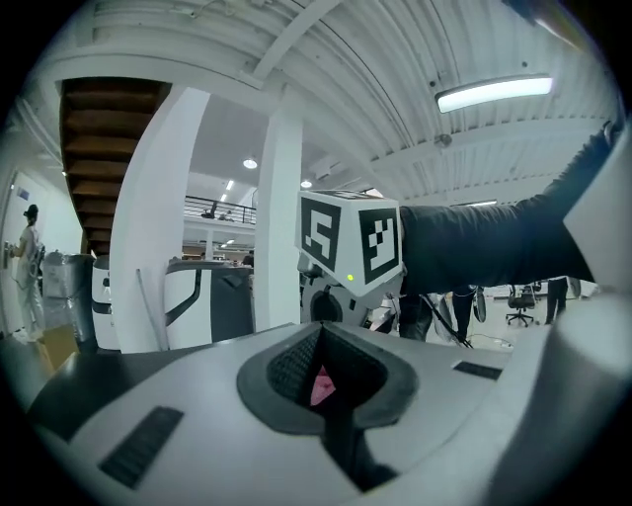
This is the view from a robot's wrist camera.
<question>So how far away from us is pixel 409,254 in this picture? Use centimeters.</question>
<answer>About 15.5 cm.</answer>
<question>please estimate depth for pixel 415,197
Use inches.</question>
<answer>About 130.5 in.</answer>
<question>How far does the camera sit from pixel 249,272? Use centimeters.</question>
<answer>About 116.3 cm.</answer>
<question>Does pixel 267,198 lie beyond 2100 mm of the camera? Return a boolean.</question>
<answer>False</answer>
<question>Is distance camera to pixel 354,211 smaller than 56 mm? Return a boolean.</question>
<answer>False</answer>
